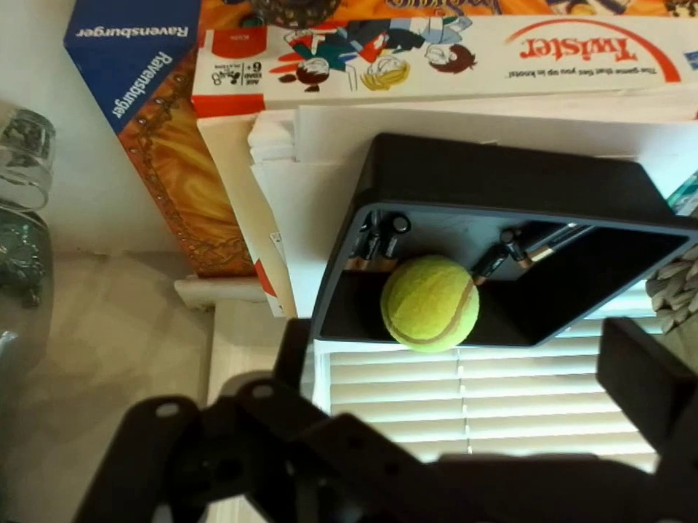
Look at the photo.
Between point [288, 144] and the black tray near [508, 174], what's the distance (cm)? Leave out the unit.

10.6

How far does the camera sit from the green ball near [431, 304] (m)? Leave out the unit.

0.323

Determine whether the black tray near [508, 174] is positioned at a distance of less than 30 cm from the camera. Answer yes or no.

Yes

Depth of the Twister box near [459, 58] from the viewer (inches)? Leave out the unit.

10.4

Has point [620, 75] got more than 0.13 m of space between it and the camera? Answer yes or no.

Yes

